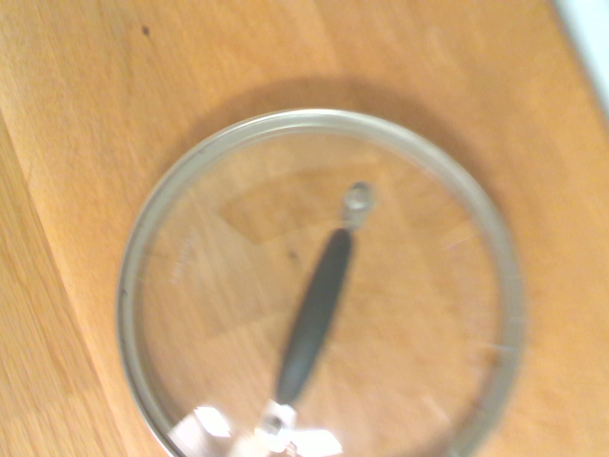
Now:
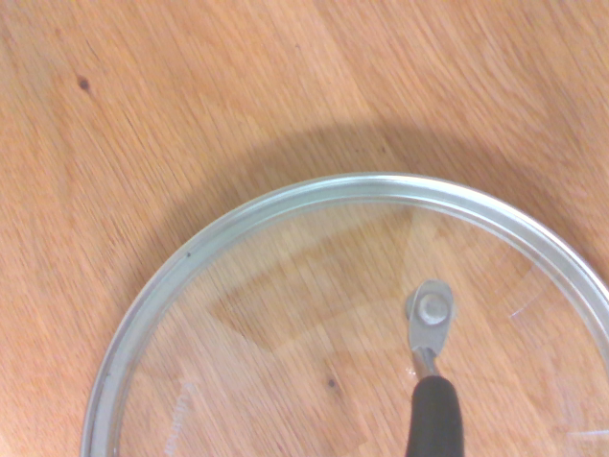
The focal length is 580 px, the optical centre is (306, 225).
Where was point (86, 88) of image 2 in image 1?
[147, 34]
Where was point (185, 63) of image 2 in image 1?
[216, 23]
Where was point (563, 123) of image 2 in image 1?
[477, 93]
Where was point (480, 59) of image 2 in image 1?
[423, 41]
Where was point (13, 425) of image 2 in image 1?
[73, 256]
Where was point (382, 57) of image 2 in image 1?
[353, 32]
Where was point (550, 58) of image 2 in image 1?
[473, 45]
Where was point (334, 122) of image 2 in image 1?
[314, 75]
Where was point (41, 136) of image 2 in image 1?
[113, 63]
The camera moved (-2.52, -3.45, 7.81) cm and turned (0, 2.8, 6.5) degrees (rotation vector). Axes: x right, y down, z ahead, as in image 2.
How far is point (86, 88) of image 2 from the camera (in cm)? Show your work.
In image 1: (147, 34)
Lens distortion: small
Corrected for the turn = (147, 34) rotated by (0, -2.8, -6.5) degrees = (95, 52)
Shift in y = 52 − 88 = -36 px
Pixels from centre = 52 − 225 = -173 px
Depth = (focal length × move down − pixels from centre × move ahead) ÷ shift = (580 × (-3.45) − (-173) × 7.81) ÷ (-36) = (-2001 − (-1351.13)) ÷ (-36) = -649.87 ÷ (-36) = 18.1 cm
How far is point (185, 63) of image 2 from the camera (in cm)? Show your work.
In image 1: (216, 23)
Lens distortion: small
Corrected for the turn = (216, 23) rotated by (0, -2.8, -6.5) degrees = (164, 34)
Shift in y = 34 − 63 = -29 px
Pixels from centre = 34 − 225 = -191 px
Depth = (focal length × move down − pixels from centre × move ahead) ÷ shift = (580 × (-3.45) − (-191) × 7.81) ÷ (-29) = (-2001 − (-1491.71)) ÷ (-29) = -509.29 ÷ (-29) = 17.6 cm
